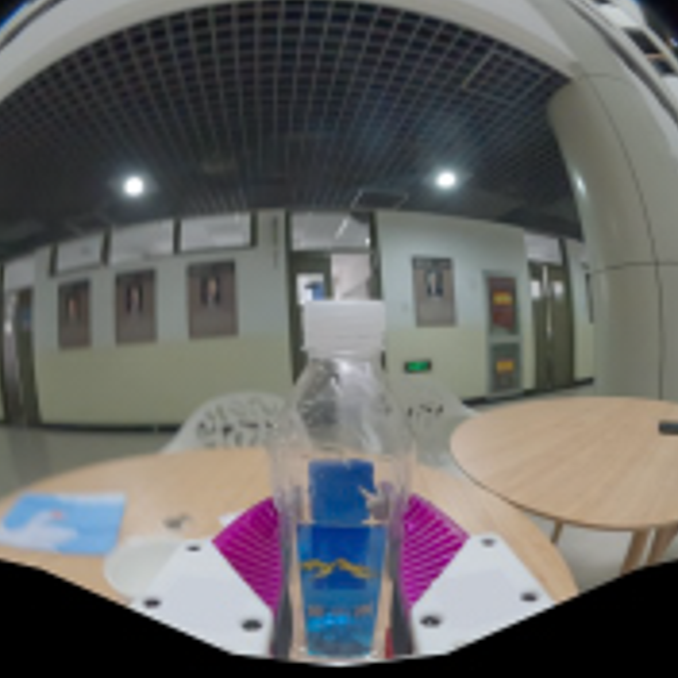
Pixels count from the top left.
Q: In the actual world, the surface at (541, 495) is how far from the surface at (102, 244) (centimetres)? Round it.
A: 482 centimetres.
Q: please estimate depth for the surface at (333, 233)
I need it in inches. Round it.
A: 162 inches.
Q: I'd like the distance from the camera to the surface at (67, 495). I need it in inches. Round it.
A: 16 inches.
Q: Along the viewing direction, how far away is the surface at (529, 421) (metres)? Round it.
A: 0.82 metres.
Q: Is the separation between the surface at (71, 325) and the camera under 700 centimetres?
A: Yes.
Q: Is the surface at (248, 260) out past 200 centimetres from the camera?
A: Yes.
